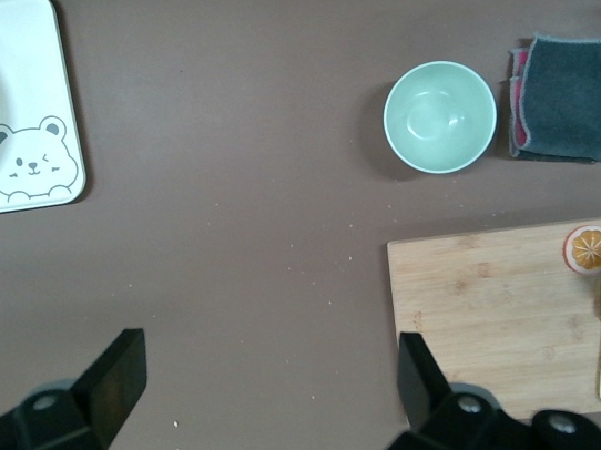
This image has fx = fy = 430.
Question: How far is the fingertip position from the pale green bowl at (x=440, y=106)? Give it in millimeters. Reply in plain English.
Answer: The pale green bowl is 404 mm away.

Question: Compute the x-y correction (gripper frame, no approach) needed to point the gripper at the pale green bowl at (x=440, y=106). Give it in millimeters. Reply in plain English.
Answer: To line the gripper up with the pale green bowl at (x=440, y=106) in its own frame, it should move 172 mm to the right and 112 mm up.

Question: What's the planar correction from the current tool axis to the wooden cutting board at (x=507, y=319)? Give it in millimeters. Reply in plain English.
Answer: Move 260 mm to the right and 143 mm down.

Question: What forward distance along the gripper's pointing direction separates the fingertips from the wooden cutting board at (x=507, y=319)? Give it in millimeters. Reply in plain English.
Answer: Looks like 337 mm.

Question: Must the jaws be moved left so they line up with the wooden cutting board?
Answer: No.

